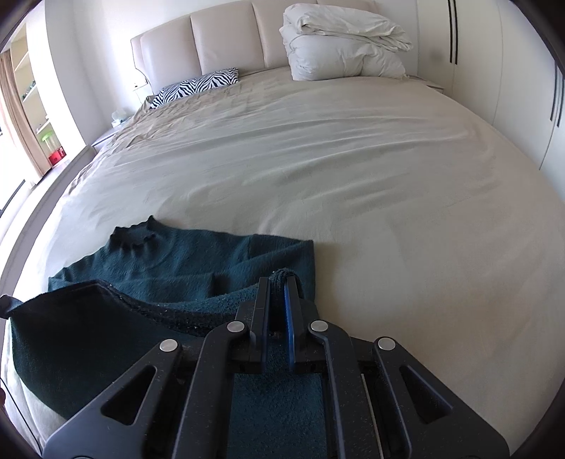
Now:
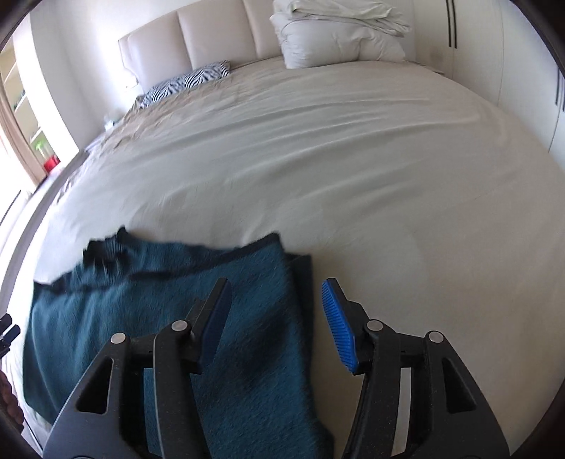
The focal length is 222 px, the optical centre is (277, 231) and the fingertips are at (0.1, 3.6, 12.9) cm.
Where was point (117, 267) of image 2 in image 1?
[146, 250]
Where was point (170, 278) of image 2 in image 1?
[198, 256]
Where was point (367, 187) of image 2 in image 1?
[359, 193]
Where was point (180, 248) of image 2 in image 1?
[207, 234]
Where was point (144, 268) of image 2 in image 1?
[173, 251]
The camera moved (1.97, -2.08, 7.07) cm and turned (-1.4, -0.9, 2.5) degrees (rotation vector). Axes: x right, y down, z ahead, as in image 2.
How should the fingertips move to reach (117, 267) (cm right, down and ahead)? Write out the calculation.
Match in image 1: (146, 250)
Lens distortion: too large to triangulate
Depth ≈ 24.0 cm
Right of the camera ≈ -21.6 cm
Down from the camera ≈ 4.8 cm
Offset = (right, down, depth) − fingertips = (-21.6, 4.8, 24.0) − (0.1, 3.6, 12.9) = (-21.7, 1.2, 11.1) cm
Is that point where the fingertips would close? no
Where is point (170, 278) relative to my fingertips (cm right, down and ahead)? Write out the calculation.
Match in image 1: (198, 256)
Lens distortion: too large to triangulate
Depth ≈ 21.4 cm
Right of the camera ≈ -11.4 cm
Down from the camera ≈ 5.0 cm
Offset = (right, down, depth) − fingertips = (-11.4, 5.0, 21.4) − (0.1, 3.6, 12.9) = (-11.5, 1.4, 8.5) cm
Is that point where the fingertips would close? no
